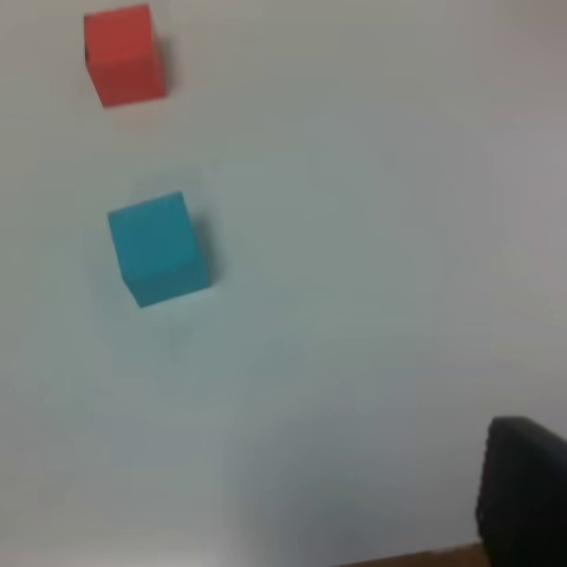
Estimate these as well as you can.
Hey, how wide's the blue cube at pixel 156,247?
Answer:
0.039 m
Pick the farther one: the red cube at pixel 124,52 or the blue cube at pixel 156,247.
Answer:
The red cube
Can you measure the blue cube at pixel 156,247 to the red cube at pixel 124,52?
Answer:
0.129 m
Say the depth of the white bench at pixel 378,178.
Answer:
0.388 m
